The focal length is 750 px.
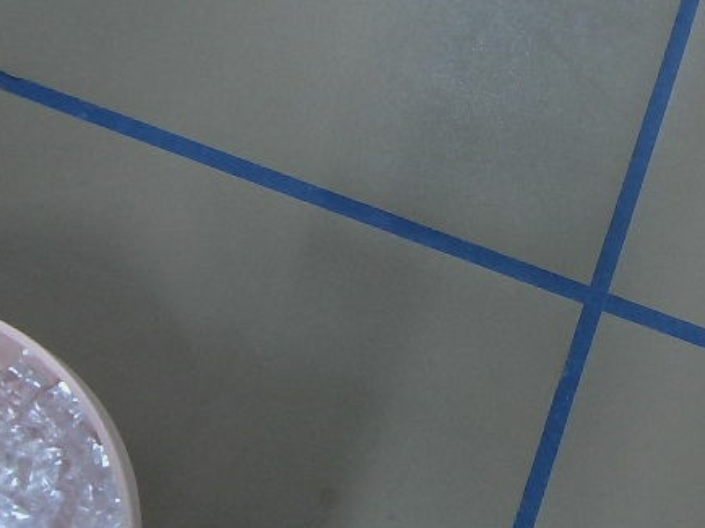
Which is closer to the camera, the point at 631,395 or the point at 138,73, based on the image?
the point at 631,395

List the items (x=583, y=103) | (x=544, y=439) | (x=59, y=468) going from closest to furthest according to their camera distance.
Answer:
(x=59, y=468)
(x=544, y=439)
(x=583, y=103)

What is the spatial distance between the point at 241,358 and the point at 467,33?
21.5 centimetres

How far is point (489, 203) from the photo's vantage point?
0.40 meters

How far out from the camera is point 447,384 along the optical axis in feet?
1.26

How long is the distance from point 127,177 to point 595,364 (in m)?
0.26

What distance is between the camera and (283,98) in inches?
16.04

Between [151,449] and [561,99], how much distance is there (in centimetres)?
28.1

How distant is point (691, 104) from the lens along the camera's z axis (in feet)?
1.32

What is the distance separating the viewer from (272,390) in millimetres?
384

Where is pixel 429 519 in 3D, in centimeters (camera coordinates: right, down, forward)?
(3.8, 12.5, 37.4)

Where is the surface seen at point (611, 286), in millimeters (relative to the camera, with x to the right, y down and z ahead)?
(136, 12, 389)

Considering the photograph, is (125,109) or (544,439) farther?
(125,109)

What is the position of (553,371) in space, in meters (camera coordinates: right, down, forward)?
(0.103, 0.055, 0.383)

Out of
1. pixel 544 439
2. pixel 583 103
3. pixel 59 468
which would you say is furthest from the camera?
pixel 583 103

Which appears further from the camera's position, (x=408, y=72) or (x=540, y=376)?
(x=408, y=72)

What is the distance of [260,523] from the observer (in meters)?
0.38

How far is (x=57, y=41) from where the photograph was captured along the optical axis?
0.41 meters

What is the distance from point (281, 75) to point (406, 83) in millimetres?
69

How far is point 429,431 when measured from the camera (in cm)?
38.0

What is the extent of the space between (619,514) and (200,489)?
20.7 cm

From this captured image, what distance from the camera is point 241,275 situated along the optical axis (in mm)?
393

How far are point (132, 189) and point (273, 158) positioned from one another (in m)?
0.07
